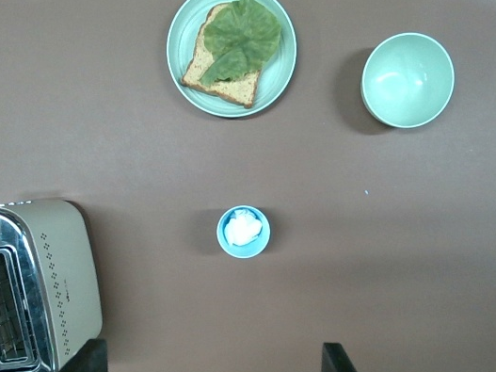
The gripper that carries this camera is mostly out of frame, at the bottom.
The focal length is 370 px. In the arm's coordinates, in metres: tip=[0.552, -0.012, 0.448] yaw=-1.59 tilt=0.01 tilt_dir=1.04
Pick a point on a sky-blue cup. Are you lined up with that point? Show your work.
Sky-blue cup: at (248, 250)
Spot straight below the gripper: (234, 242)
Error right in the image ≈ 0.022 m
Error up in the image ≈ -0.013 m
Image right, in the arm's axes = (cos(yaw), sin(yaw)) = (cos(-1.59), sin(-1.59)) = (-0.019, -1.000)
Image up, in the arm's axes = (-sin(yaw), cos(yaw)) = (1.000, -0.019)
Move = error right · image right + error up · image up = 0.022 · (-0.019, -1.000) + (-0.013) · (1.000, -0.019) = (-0.013, -0.022) m
Target = tip + move = (0.552, -0.012) + (-0.013, -0.022) = (0.539, -0.034) m
Distance to move = √((-0.013)² + (-0.022)²) = 0.026 m
Lined up (within 0.02 m)? 0.026 ≥ 0.02, so no
